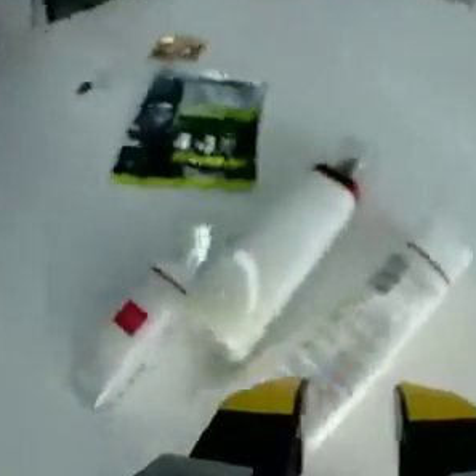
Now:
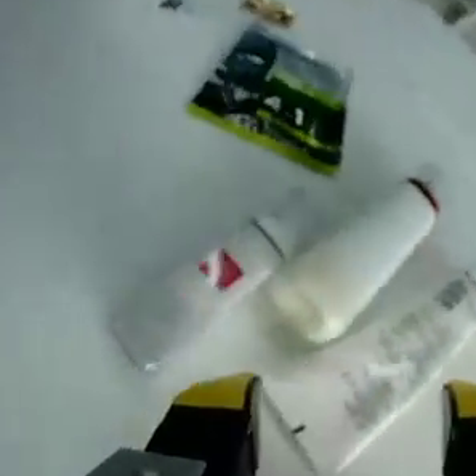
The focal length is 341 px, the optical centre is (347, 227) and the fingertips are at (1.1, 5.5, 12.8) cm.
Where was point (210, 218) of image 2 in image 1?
[134, 269]
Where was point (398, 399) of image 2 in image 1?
[345, 395]
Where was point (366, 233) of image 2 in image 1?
[260, 245]
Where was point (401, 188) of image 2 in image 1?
[303, 182]
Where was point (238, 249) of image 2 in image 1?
[140, 296]
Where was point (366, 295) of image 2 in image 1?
[275, 305]
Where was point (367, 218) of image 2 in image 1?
[261, 230]
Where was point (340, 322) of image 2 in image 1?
[245, 341]
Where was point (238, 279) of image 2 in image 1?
[144, 323]
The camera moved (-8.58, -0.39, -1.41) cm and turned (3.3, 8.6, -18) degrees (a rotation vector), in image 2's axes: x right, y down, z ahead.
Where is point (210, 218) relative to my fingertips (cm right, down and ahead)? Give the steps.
Same point in image 1: (134, 269)
Lens distortion: too large to triangulate
Estimated depth ~ 17.4 cm
Right of the camera ~ -7.4 cm
Down from the camera ~ -0.5 cm
From the fingertips = (right, down, depth) - fingertips = (-7.4, -0.5, 17.4) - (1.1, 5.5, 12.8) = (-8.5, -6.0, 4.6) cm
Would the fingertips close on that exact spot? no
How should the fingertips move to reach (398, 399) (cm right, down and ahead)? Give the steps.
Same point in image 1: (345, 395)
Lens distortion: large, but it has little effect on this depth
Without the rotation = (345, 395) rotated by (-3.3, -8.6, 18) degrees = (235, 407)
Shift in x = 235 - 398 = -163 px
Pixels from centre = 235 - 347 = -112 px
Depth = (focal length * move right - pixels from centre * move ahead) / shift = (341 * (-8.58) - (-112) * (-1.41)) / (-163) = (-2925.78 - 157.92) / (-163) = -3083.7 / (-163) = 18.9 cm
Right of the camera ~ 3.1 cm
Down from the camera ~ 10.6 cm
From the fingertips = (right, down, depth) - fingertips = (3.1, 10.6, 18.9) - (1.1, 5.5, 12.8) = (2.0, 5.1, 6.1) cm
Would the fingertips close on that exact spot? no
